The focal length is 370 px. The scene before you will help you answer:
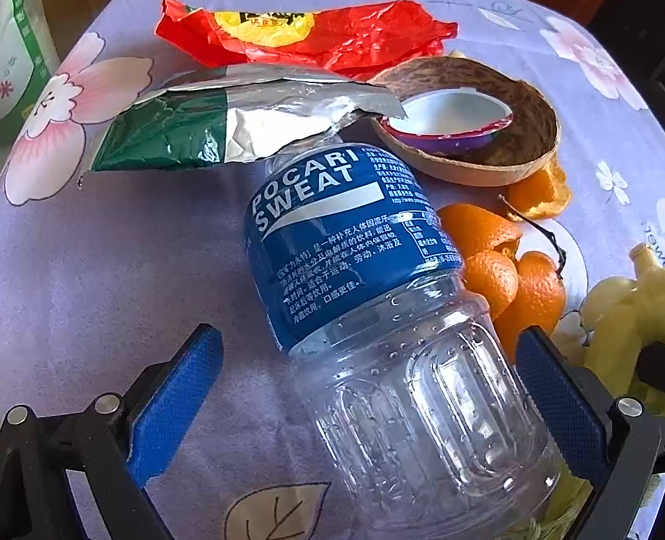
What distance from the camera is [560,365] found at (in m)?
0.082

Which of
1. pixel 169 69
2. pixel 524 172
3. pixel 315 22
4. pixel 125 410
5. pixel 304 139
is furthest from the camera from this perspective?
pixel 315 22

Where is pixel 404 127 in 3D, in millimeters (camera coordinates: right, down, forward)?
(35, -70, 167)

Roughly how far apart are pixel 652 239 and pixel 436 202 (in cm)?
18.1

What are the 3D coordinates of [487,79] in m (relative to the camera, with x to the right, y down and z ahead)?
(0.093, -0.115, 0.185)

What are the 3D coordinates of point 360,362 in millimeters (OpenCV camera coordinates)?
(7, 24, 91)

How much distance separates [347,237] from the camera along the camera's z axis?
0.299 feet

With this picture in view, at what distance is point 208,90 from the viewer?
0.122m

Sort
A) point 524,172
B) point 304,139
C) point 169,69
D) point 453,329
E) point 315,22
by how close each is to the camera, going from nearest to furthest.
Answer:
point 453,329, point 304,139, point 524,172, point 169,69, point 315,22

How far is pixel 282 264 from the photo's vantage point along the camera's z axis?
9.7cm

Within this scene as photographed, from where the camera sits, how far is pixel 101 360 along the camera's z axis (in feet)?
0.415

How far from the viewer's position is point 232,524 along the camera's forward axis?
110mm

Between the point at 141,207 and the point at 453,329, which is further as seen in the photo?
the point at 141,207

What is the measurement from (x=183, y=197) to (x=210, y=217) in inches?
0.74

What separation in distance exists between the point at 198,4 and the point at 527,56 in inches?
11.65

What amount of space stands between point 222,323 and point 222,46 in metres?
0.132

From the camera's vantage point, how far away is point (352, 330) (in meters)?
0.090

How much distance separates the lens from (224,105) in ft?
0.376

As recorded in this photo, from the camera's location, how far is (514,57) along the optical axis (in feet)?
0.817

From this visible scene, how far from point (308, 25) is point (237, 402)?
23.7cm

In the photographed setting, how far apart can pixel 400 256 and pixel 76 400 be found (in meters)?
0.141

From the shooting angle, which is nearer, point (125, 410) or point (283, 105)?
point (125, 410)

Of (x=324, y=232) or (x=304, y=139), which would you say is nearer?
(x=324, y=232)
